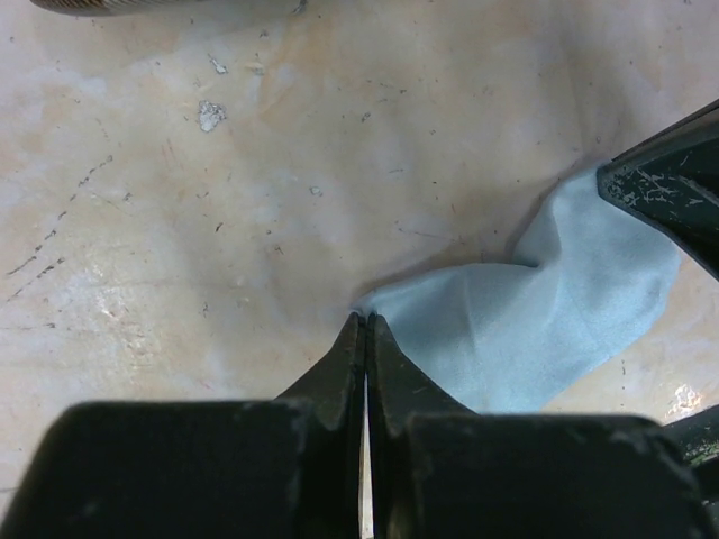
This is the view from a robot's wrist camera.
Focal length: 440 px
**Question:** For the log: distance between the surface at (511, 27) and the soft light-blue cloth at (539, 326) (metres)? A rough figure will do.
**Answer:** ~0.10 metres

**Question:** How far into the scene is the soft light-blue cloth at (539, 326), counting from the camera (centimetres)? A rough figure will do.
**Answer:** That's 15 centimetres.

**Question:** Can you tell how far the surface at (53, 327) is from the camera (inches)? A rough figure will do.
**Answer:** Its depth is about 5 inches.

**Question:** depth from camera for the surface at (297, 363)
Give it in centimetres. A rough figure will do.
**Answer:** Somewhere near 15 centimetres.

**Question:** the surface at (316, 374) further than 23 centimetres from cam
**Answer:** no

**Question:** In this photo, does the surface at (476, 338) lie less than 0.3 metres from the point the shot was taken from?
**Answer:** yes

